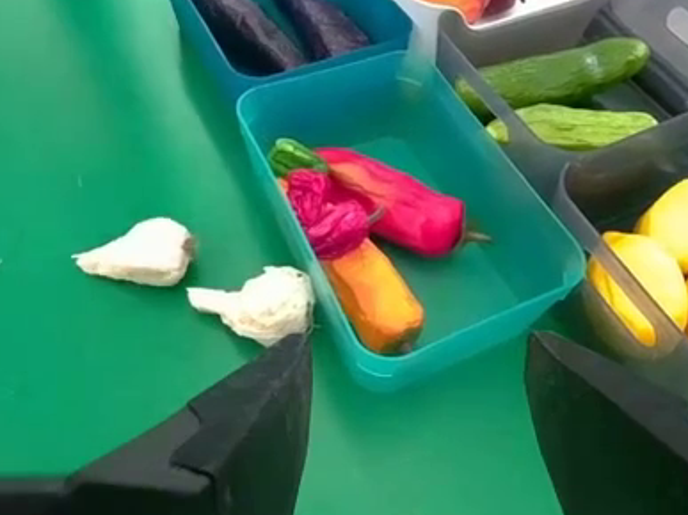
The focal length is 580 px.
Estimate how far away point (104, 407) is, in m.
0.294
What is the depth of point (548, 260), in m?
0.312
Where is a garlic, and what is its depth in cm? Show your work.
Location: (146, 258)
Endpoints: (89, 252), (192, 252)
Size in pixels = 192 - 89 = 103 px
True size ≈ 6.0 cm
Distance = focal length * true size / size in pixels = 580 * 6.0 / 103 = 33.8 cm
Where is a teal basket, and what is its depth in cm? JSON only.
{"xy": [486, 288], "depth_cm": 34.6}
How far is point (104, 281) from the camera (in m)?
0.333
